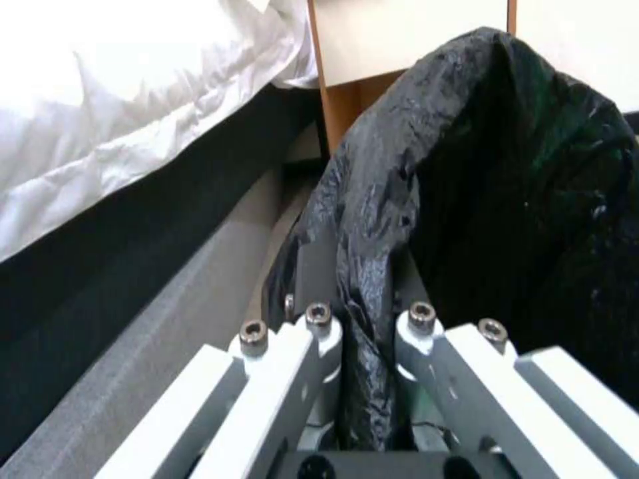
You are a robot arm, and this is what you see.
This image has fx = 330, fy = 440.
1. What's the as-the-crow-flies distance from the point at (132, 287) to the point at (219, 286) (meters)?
0.157m.
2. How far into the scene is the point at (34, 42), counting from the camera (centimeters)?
24.7cm.
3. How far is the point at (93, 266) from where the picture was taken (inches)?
12.9in.
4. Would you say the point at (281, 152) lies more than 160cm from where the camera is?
No.
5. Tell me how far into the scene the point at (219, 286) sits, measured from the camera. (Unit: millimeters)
520mm.
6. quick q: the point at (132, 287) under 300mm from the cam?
No.
